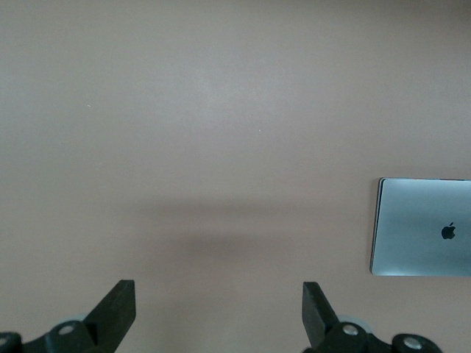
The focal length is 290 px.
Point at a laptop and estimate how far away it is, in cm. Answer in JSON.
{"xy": [422, 222], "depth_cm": 59.2}
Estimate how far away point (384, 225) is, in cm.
59.0
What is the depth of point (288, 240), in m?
0.59
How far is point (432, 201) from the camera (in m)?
0.59
